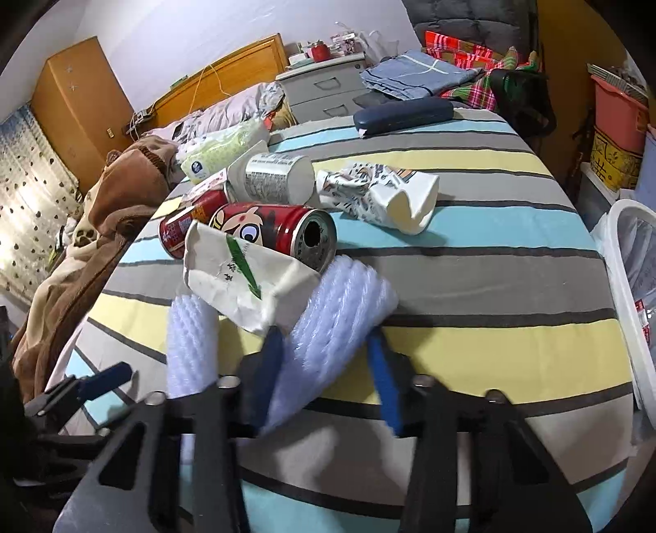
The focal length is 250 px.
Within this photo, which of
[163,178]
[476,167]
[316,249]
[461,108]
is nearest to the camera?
[316,249]

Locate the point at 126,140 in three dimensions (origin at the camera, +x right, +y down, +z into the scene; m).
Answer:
(-1.524, -1.022, 1.324)

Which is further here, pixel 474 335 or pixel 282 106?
pixel 282 106

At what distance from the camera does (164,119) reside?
1.33 metres

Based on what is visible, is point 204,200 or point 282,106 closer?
point 204,200

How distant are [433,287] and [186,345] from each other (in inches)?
5.73

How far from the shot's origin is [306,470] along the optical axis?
0.09 m

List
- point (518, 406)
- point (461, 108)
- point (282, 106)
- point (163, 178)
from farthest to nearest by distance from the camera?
1. point (282, 106)
2. point (163, 178)
3. point (461, 108)
4. point (518, 406)

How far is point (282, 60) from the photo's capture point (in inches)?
39.76

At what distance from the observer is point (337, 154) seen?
0.912 ft

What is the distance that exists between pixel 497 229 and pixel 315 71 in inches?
41.47

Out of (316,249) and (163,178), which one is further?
(163,178)

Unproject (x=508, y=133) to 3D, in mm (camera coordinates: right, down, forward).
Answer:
(238, -176, 219)

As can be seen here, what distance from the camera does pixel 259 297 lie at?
0.416ft

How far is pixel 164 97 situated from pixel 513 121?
79.11 inches

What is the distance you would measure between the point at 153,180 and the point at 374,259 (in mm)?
667

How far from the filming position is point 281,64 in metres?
1.03

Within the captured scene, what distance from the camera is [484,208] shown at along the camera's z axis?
0.16m

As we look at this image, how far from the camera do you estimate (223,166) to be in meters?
0.34

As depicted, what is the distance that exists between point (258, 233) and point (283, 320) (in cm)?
5.4

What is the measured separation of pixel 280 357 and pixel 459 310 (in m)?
0.10

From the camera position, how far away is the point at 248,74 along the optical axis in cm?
109.1

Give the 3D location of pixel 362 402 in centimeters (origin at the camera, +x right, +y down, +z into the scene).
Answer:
(2.0, 6.4, 11.0)
